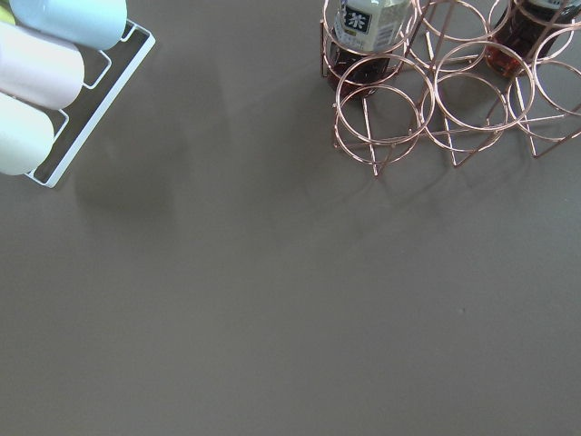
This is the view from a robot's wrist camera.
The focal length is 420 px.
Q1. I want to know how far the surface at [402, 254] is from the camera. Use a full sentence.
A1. Relative to the camera, the surface at [402, 254] sits at a depth of 46.2 centimeters.

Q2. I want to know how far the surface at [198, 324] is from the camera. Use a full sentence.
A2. Relative to the camera, the surface at [198, 324] sits at a depth of 46.5 centimeters.

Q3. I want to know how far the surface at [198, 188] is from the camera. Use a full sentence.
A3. Relative to the camera, the surface at [198, 188] sits at a depth of 49.1 centimeters.

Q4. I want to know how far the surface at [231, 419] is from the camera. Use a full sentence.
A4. Relative to the camera, the surface at [231, 419] sits at a depth of 44.6 centimeters.

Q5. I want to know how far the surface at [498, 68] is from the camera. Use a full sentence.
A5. Relative to the camera, the surface at [498, 68] sits at a depth of 48.0 centimeters.

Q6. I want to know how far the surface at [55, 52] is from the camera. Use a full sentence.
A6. Relative to the camera, the surface at [55, 52] sits at a depth of 41.5 centimeters.

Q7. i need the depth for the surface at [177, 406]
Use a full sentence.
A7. From the look of it, the surface at [177, 406] is 45.3 centimeters from the camera.

